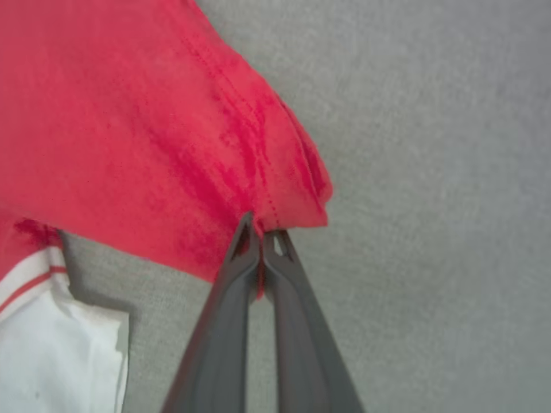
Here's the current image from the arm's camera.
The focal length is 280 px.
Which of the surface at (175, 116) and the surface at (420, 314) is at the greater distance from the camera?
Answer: The surface at (420, 314)
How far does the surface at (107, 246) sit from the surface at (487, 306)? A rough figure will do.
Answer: 23 cm
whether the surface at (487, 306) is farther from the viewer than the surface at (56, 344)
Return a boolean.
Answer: True
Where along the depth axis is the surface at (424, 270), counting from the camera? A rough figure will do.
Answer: 17 cm
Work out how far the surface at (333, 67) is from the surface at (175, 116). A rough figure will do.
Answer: 9 cm
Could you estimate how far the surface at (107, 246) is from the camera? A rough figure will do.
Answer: 15 cm
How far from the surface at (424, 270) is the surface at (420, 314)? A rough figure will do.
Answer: 3 cm
